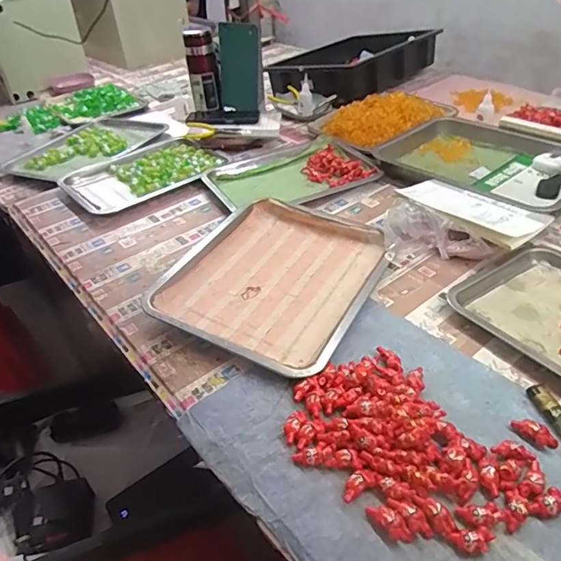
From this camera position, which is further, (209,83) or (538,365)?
(209,83)

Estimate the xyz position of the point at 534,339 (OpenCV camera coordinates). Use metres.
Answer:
(0.304, 0.071, 0.583)

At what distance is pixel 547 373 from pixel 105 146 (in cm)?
103.0

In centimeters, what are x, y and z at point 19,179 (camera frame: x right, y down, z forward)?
(-58.4, -22.5, 106.8)

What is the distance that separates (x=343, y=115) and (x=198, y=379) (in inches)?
29.56

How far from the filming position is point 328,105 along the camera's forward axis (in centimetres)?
119.5

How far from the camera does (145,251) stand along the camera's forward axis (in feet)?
2.53

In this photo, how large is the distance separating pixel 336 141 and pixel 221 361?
1.991 ft

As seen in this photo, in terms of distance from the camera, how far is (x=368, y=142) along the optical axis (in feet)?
3.37

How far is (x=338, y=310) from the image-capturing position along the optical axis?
627mm

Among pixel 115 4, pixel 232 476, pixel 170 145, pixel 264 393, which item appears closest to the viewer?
pixel 232 476

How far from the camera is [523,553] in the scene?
0.39 m

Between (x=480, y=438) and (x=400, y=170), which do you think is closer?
(x=480, y=438)

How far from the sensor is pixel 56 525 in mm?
648

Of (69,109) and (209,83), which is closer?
(209,83)

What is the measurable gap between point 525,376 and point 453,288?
14.9 cm

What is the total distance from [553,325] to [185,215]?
1.944 ft

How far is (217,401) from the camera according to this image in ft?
1.74

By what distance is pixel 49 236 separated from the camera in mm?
826

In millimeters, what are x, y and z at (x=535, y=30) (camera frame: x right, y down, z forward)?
(1124, -1104, 2160)

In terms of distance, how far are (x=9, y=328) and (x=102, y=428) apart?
38.80 inches

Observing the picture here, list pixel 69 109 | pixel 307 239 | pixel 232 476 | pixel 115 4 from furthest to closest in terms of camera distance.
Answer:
pixel 115 4 > pixel 69 109 > pixel 307 239 > pixel 232 476

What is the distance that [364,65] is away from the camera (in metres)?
1.15
